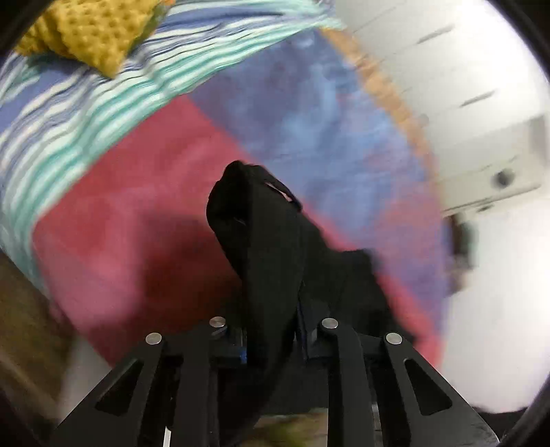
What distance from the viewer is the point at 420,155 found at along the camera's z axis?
802mm

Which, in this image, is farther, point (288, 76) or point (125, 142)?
point (288, 76)

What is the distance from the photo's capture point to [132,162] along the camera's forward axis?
0.138m

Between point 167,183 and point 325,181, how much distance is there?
0.208 meters

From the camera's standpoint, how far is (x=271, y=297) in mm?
85

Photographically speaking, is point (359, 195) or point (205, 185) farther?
point (359, 195)

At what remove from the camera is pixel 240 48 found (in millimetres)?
236

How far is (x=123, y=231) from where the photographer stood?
125 millimetres

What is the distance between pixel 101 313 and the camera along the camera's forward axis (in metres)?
0.102

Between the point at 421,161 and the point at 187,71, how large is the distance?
0.996 metres

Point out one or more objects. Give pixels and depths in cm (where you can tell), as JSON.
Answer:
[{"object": "yellow textured cloth", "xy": [92, 31]}, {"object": "pants", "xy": [264, 248], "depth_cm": 9.3}]

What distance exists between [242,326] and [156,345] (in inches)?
1.37

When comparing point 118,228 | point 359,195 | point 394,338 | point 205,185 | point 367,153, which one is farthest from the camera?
point 367,153

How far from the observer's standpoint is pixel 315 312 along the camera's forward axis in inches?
3.37

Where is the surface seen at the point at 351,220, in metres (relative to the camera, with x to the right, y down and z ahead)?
(0.119, -0.010, 0.309)

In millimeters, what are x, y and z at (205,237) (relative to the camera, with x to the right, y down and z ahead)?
(-55, 8, 166)

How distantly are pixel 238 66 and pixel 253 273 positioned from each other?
0.282m

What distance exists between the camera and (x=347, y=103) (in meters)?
0.398
